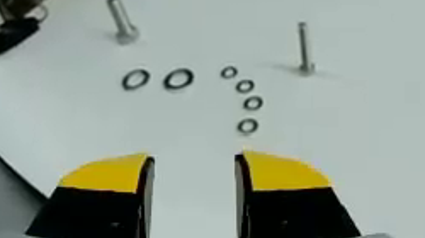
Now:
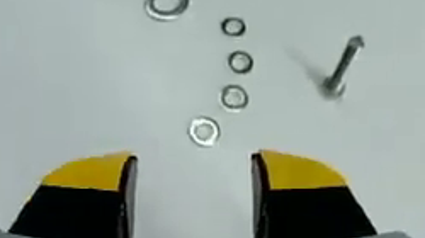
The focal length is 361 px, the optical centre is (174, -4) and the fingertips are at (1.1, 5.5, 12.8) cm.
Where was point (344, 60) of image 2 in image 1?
[302, 43]
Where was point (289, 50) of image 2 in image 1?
[271, 65]
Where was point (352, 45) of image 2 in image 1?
[301, 28]
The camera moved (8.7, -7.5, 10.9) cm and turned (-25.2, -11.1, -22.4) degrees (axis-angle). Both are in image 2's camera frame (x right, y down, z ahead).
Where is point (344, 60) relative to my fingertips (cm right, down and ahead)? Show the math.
Same point in image 1: (302, 43)
Lens distortion: noticeable, but triangulation still works here
With the camera's turn undone = (302, 43) rotated by (25.2, 11.1, 22.4) degrees = (390, -53)
Disparity in y = -53 - 60 = -113 px
Pixels from centre = -53 - (-4) = -49 px
Depth = (focal length * move down - pixels from centre * move ahead) / disparity = (361 * (-7.5) - (-49) * 10.9) / (-113) = (-2707.5 - (-534.1)) / (-113) = -2173.4 / (-113) = 19.2 cm
Right of the camera ≈ 9.9 cm
Down from the camera ≈ 3.7 cm
Offset = (right, down, depth) - fingertips = (9.9, 3.7, 19.2) - (1.1, 5.5, 12.8) = (8.8, -1.8, 6.4) cm
Would the fingertips close on that exact spot? no
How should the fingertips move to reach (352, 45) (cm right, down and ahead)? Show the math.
Same point in image 1: (301, 28)
Lens distortion: noticeable, but triangulation still works here
With the camera's turn undone = (301, 28) rotated by (25.2, 11.1, 22.4) degrees = (398, -68)
Disparity in y = -68 - 45 = -113 px
Pixels from centre = -68 - (-4) = -64 px
Depth = (focal length * move down - pixels from centre * move ahead) / disparity = (361 * (-7.5) - (-64) * 10.9) / (-113) = (-2707.5 - (-697.6)) / (-113) = -2009.9 / (-113) = 17.8 cm
Right of the camera ≈ 9.7 cm
Down from the camera ≈ 2.6 cm
Offset = (right, down, depth) - fingertips = (9.7, 2.6, 17.8) - (1.1, 5.5, 12.8) = (8.6, -2.9, 5.0) cm
Would the fingertips close on that exact spot? no
